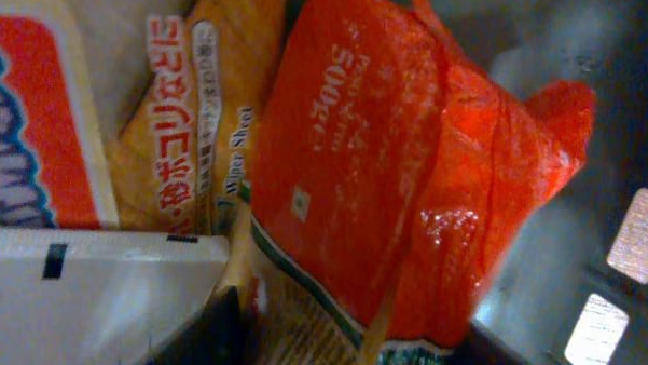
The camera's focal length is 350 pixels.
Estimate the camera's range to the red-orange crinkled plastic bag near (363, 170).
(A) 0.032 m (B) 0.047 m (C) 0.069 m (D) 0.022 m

(C) 0.069 m

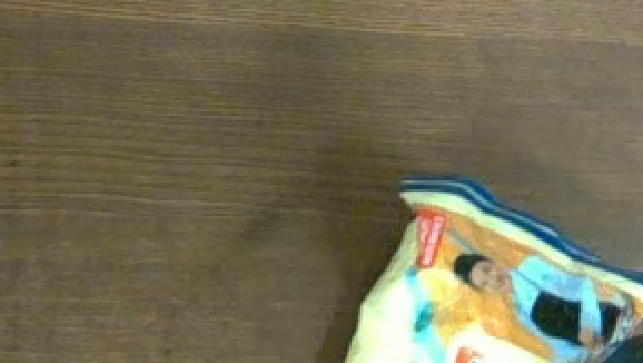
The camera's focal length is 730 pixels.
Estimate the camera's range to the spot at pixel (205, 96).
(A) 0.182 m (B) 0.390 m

(B) 0.390 m

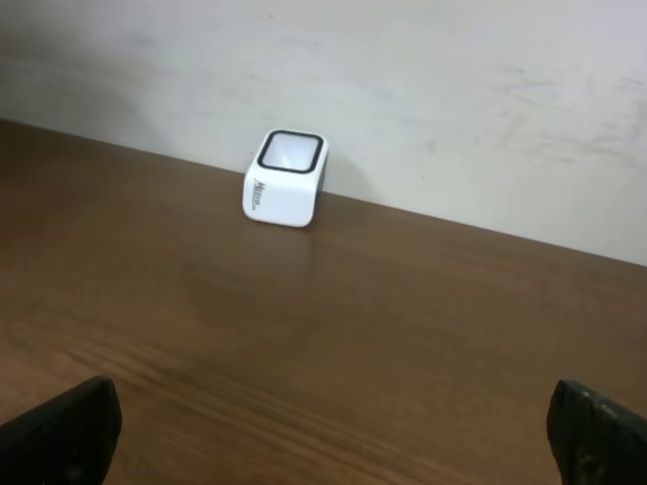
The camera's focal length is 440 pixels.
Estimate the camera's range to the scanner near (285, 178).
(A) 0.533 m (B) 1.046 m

(A) 0.533 m

